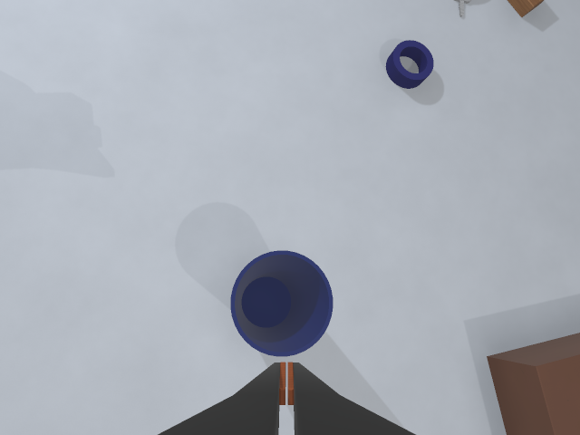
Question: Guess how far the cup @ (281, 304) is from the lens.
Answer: ~15 in

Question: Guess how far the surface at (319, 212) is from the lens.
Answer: ~16 in

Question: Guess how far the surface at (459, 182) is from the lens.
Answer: ~18 in

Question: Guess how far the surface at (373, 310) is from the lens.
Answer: ~16 in

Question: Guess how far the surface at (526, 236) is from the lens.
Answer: ~18 in

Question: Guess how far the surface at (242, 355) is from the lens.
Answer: ~15 in

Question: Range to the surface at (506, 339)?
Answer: ~17 in

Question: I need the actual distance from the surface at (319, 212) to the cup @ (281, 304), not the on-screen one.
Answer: ~4 in

